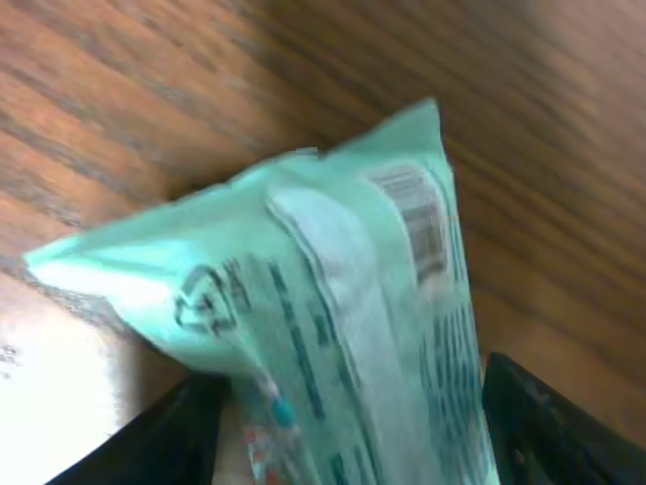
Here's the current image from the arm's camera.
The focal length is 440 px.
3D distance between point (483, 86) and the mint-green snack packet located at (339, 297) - 7.8 cm
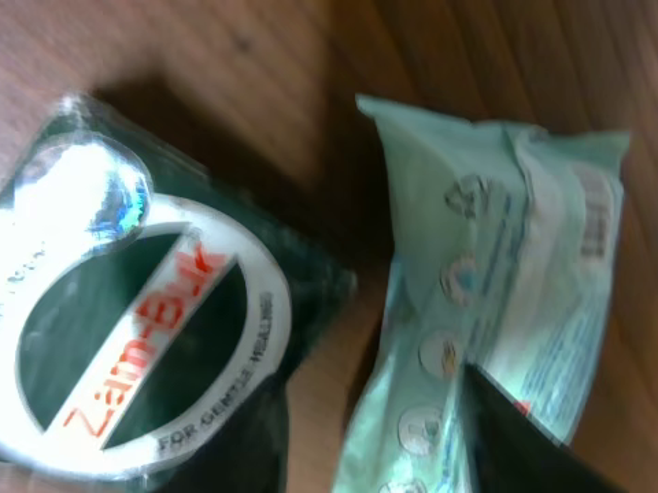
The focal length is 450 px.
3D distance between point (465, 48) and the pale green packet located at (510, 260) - 5.8 cm
